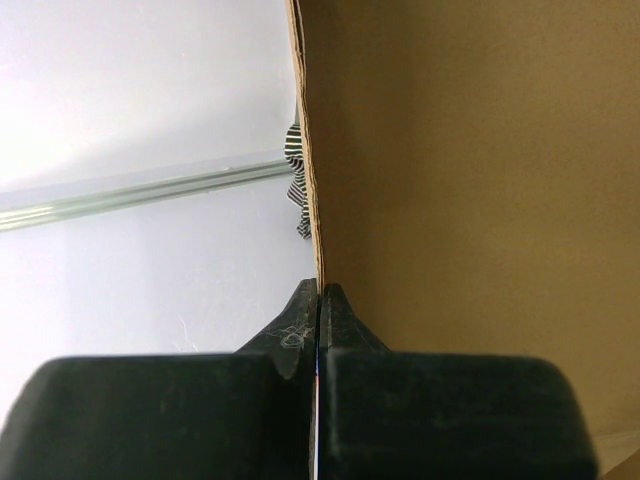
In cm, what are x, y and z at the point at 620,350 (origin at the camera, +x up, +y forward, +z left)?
(-6.6, 23.4, -18.2)

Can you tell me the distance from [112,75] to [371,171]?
0.60 m

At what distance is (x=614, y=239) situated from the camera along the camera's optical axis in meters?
0.22

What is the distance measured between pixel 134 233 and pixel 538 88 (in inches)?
30.14

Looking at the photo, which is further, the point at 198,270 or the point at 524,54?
the point at 198,270

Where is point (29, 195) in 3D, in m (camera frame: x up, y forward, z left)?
(0.088, 0.737, 0.554)

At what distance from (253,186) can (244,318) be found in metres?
0.31

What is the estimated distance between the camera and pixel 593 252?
217 mm

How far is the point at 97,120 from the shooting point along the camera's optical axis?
67.2 cm

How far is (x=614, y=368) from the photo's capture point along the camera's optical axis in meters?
0.24

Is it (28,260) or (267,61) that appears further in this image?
(28,260)

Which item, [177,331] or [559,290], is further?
[177,331]

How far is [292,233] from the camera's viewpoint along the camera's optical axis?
833 millimetres

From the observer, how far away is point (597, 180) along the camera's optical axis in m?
0.21

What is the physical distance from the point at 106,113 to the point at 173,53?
0.534 feet

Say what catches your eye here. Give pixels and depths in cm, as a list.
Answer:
- cardboard (470, 180): 19.4 cm

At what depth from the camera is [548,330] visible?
224 millimetres

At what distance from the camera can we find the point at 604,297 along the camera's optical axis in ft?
0.74
